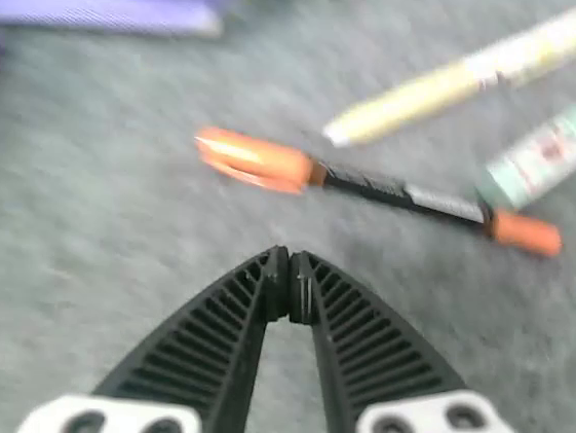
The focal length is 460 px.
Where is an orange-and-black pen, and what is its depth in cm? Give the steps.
Pixel: (272, 166)
Opposite edges: (198, 145), (559, 246)
Size in the image = sqrt((559 - 198)^2 + (246 - 145)^2) = 375 px
Actual size: about 14.4 cm
Depth = focal length * actual size / size in the image = 460 * 14.4 / 375 = 17.7 cm
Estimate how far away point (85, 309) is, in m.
0.16
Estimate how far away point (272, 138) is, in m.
0.19
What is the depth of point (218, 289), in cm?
10.9
